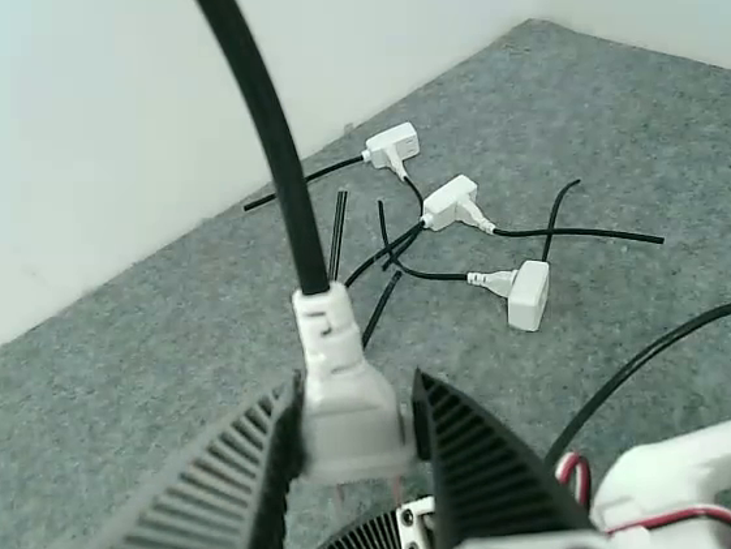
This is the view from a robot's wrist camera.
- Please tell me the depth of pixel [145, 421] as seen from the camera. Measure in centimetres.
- around 42.5 cm
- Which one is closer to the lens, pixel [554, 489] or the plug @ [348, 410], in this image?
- pixel [554, 489]
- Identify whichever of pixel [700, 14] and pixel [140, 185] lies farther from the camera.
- pixel [700, 14]
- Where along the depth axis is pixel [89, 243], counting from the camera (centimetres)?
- around 52.3 cm
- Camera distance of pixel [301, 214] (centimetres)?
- around 10.8 cm
